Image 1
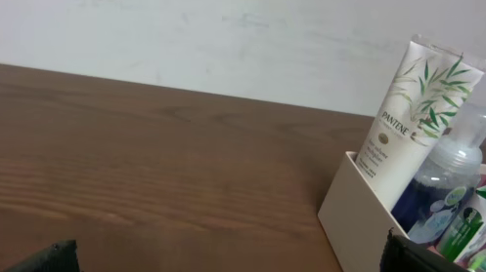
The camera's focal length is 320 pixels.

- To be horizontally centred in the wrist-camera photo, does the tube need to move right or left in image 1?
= left
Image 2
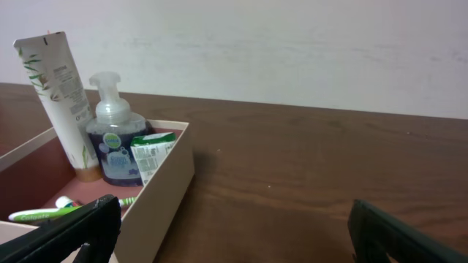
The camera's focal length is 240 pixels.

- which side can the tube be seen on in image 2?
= left
